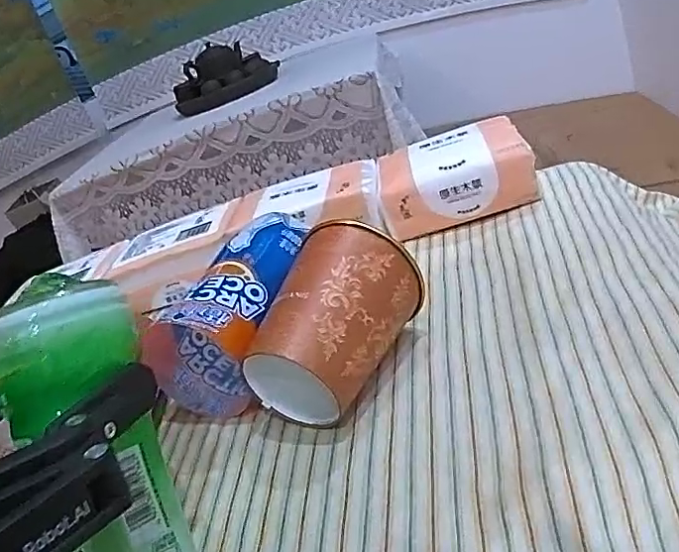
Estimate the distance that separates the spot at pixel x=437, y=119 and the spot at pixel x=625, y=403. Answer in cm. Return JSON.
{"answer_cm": 164.5}

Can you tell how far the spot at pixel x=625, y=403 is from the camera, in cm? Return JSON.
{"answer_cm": 23.6}

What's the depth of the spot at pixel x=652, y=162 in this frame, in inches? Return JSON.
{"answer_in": 47.6}

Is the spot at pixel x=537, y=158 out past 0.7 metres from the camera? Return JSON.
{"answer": true}

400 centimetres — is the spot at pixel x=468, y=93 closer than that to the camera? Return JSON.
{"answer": true}

